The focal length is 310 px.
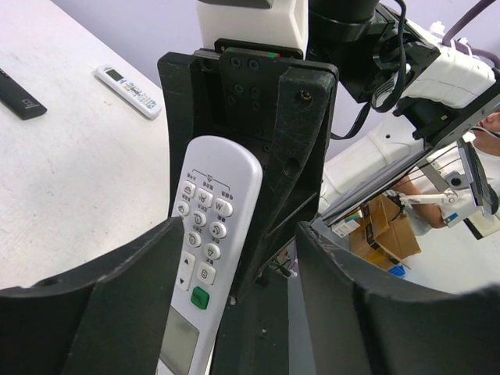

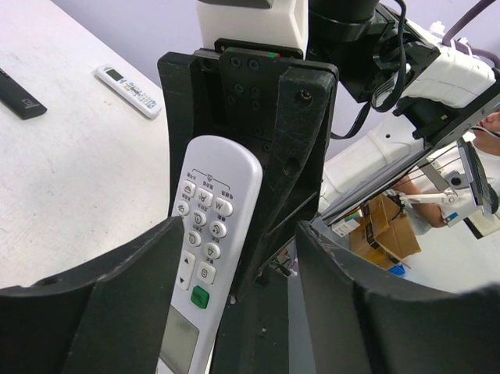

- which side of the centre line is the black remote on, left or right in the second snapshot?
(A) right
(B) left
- B
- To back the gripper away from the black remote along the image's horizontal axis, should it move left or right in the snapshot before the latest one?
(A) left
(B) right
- B
